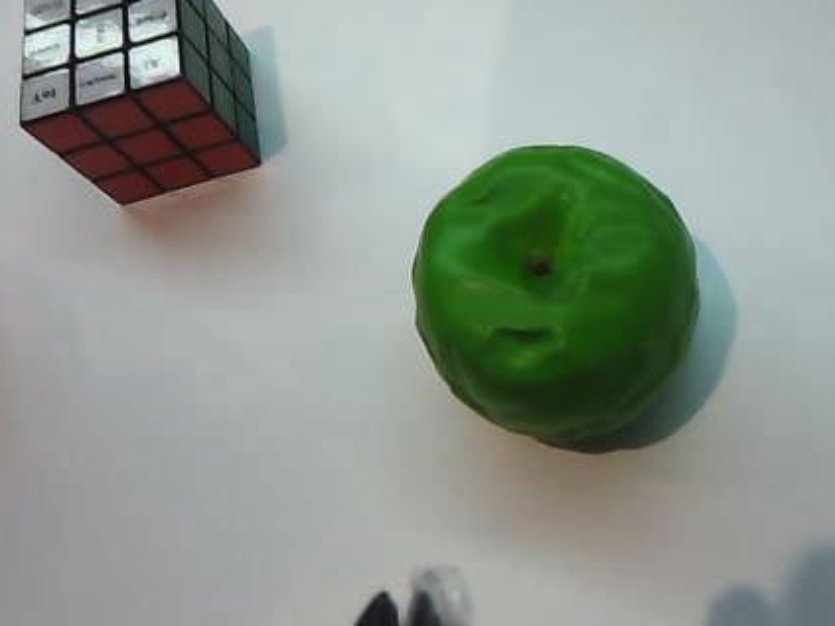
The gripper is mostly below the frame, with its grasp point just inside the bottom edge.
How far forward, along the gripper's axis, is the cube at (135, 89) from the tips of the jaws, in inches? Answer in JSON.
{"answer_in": 8.3}

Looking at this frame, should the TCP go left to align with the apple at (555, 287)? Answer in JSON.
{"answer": false}

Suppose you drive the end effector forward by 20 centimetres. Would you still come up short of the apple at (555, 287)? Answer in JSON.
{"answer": false}

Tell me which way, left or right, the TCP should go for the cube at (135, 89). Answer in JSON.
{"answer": "left"}

